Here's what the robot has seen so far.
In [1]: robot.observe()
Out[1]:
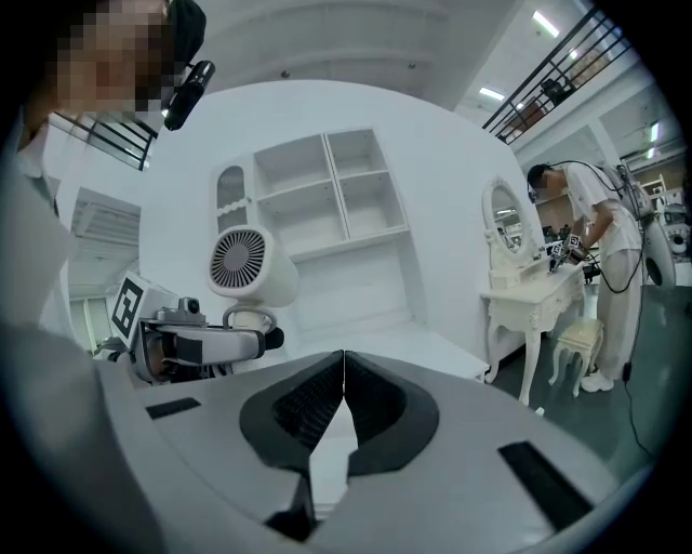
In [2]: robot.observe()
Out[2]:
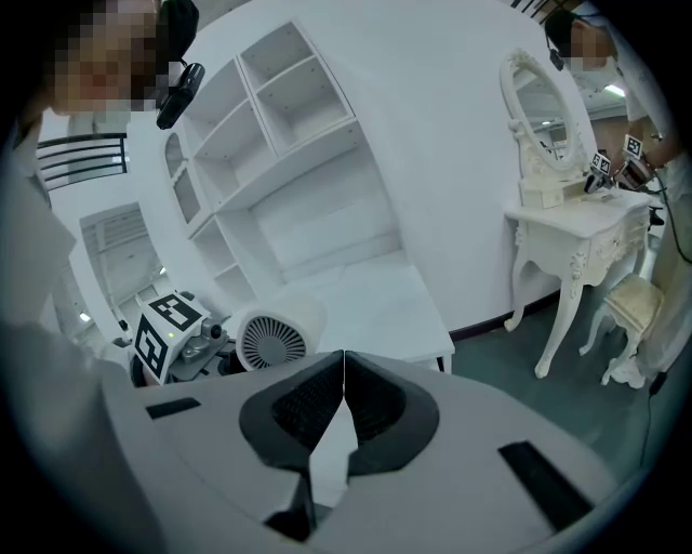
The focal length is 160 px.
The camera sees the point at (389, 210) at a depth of 710 mm.
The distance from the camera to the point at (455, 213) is 652 mm.
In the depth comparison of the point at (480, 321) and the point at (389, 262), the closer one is the point at (389, 262).
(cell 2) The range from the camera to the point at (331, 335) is 382 mm.
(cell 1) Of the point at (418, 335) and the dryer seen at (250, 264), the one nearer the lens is the dryer seen at (250, 264).
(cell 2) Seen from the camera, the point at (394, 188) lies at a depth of 461 mm.
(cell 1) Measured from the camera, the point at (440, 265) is 978 mm away.
